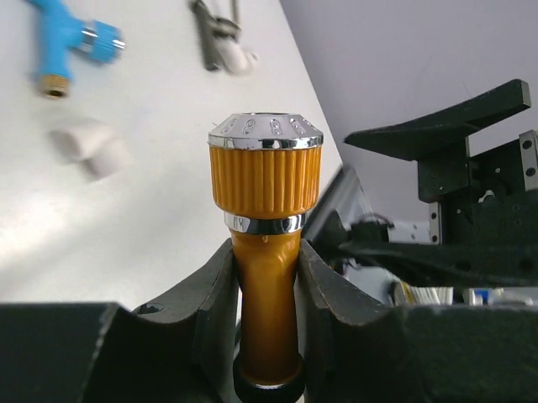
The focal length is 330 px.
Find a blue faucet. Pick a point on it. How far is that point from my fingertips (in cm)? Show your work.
Where the fingertips would meet: at (267, 244), depth ≈ 14.9 cm
Blue faucet: at (64, 31), depth ≈ 30.8 cm
Forward = object depth - fingertip depth = 30.8 - 14.9 = 15.9 cm
Right of the fingertips ≈ -19.4 cm
Down from the fingertips ≈ -18.3 cm
Total distance = √(forward² + right² + down²) = √(15.9² + (-19.4)² + (-18.3)²) = 31.0 cm
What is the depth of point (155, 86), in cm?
41.1
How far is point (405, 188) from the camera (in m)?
0.890
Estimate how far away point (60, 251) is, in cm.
29.5
